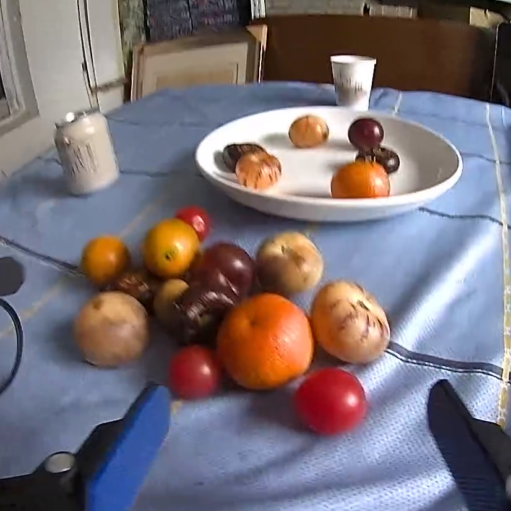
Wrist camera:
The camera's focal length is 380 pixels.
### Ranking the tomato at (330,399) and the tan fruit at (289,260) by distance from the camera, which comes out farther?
tan fruit

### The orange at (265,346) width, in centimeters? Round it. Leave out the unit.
5

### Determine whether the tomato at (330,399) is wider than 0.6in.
yes

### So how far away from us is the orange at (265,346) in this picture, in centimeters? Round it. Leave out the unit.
17

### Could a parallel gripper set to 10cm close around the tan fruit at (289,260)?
yes

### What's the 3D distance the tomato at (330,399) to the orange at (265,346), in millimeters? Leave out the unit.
37

